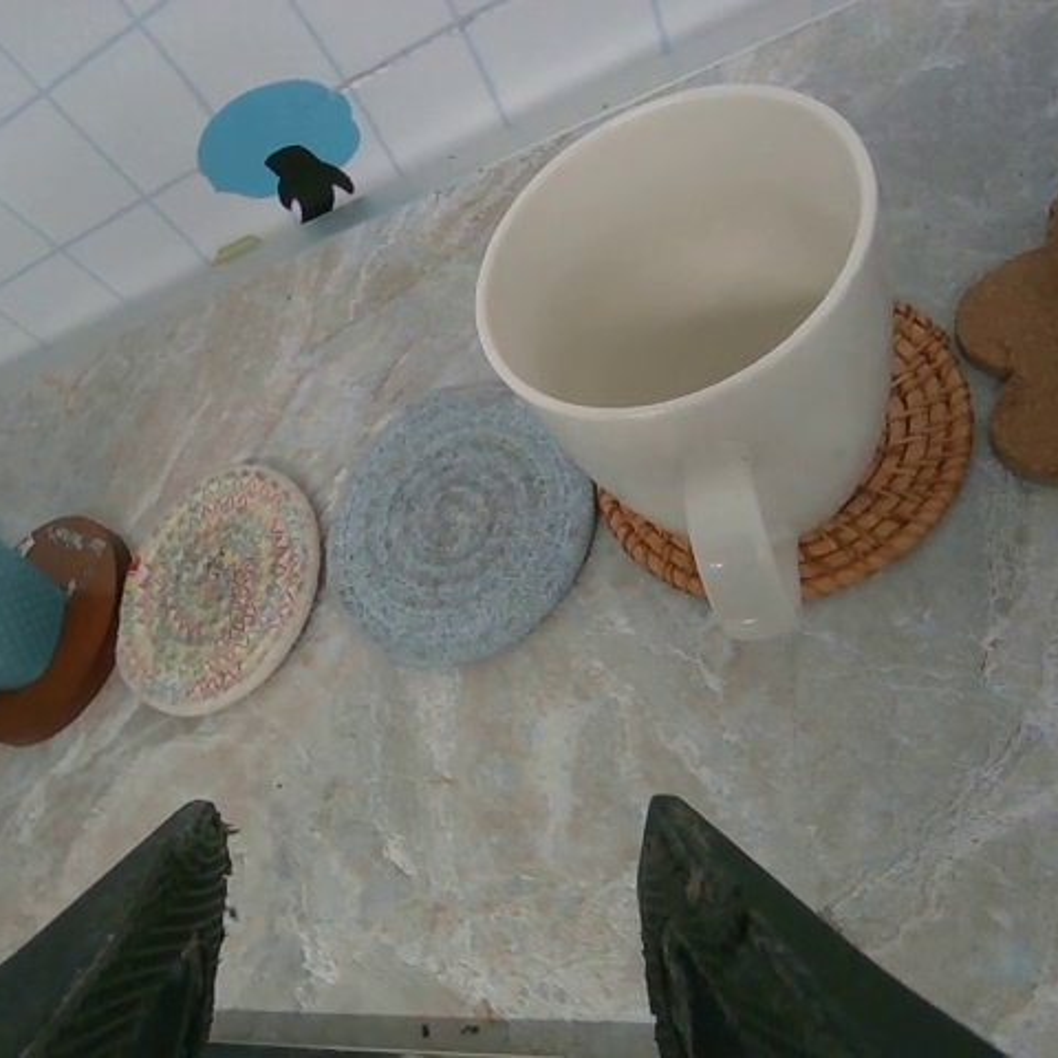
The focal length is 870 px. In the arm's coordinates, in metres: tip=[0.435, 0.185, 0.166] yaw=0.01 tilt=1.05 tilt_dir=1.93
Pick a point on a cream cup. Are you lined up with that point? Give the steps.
Cream cup: pixel (679, 309)
Spot straight below the gripper: (752, 932)
Error right in the image ≈ 0.019 m, ignoring height (the point only appears left of the landing spot because of the viewpoint)
Error up in the image ≈ 0.150 m
Image right, in the arm's axes = (cos(yaw), sin(yaw)) = (cos(0.01), sin(0.01)) = (1.000, 0.010)
Image up, in the arm's axes = (-sin(yaw), cos(yaw)) = (-0.010, 1.000)
Move = error right * image right + error up * image up = 0.019 * (1.000, 0.010) + 0.150 * (-0.010, 1.000) = (0.017, 0.150) m
Target = tip + move = (0.435, 0.185) + (0.017, 0.150) = (0.452, 0.335) m
Distance to move = sqrt(0.017^2 + 0.150^2) = 0.151 m
Lined up (within 0.02 m)? 0.151 >= 0.02, so no
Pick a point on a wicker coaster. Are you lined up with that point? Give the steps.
Wicker coaster: pixel (902, 474)
Spot straight below the gripper: (752, 932)
Error right in the image ≈ 0.060 m
Error up in the image ≈ 0.110 m
Image right, in the arm's axes = (cos(yaw), sin(yaw)) = (cos(0.01), sin(0.01)) = (1.000, 0.010)
Image up, in the arm's axes = (-sin(yaw), cos(yaw)) = (-0.010, 1.000)
Move = error right * image right + error up * image up = 0.060 * (1.000, 0.010) + 0.110 * (-0.010, 1.000) = (0.059, 0.111) m
Target = tip + move = (0.435, 0.185) + (0.059, 0.111) = (0.494, 0.296) m
Distance to move = sqrt(0.059^2 + 0.111^2) = 0.126 m
Lined up (within 0.02 m)? 0.126 >= 0.02, so no
